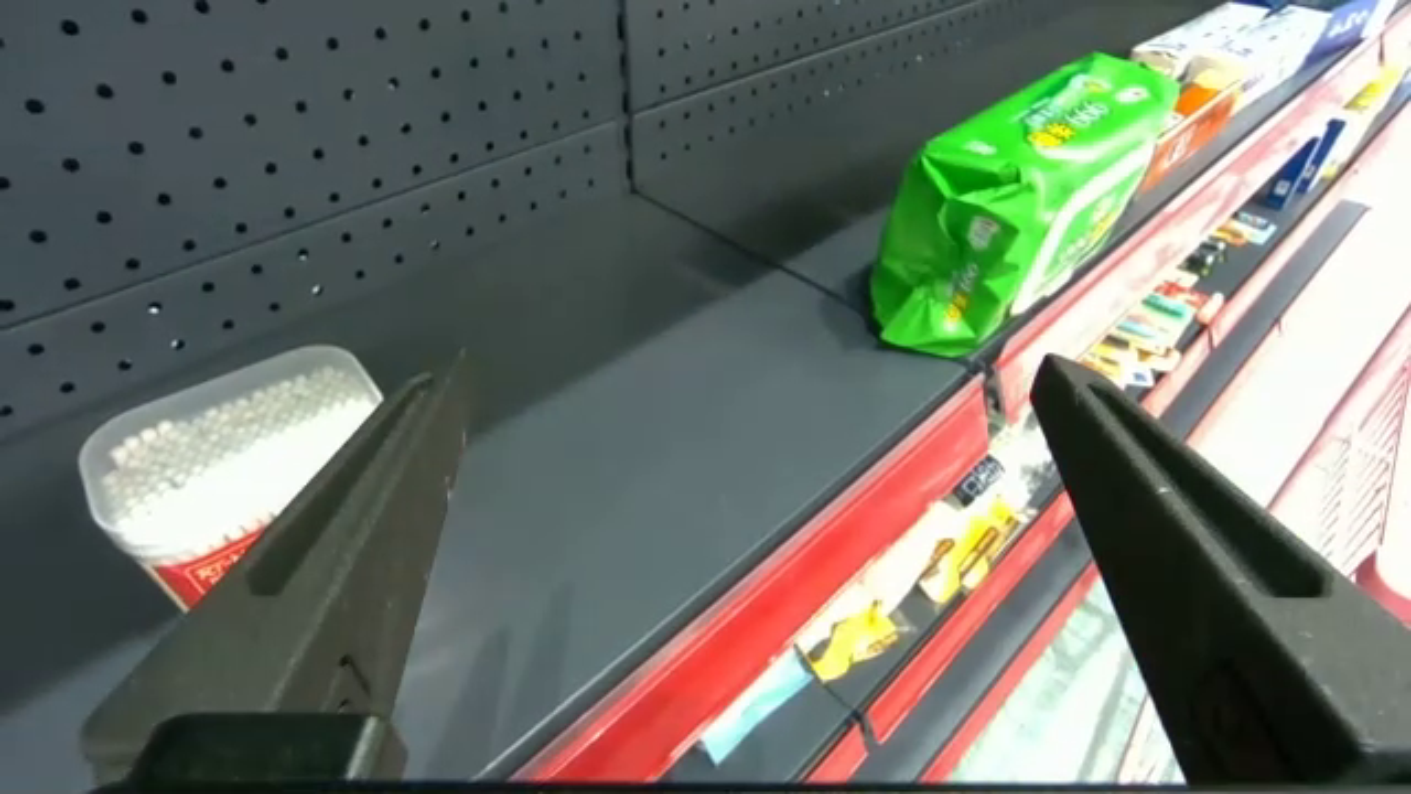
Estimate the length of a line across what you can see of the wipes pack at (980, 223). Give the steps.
True span ≈ 21.6 cm
Opposite edges: (871, 308), (1171, 76)
Span in pixels = sqrt((1171 - 871)^2 + (308 - 76)^2) = 379 px
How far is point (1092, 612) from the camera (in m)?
1.29
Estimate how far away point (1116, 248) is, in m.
0.45
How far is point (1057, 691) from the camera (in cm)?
119.1
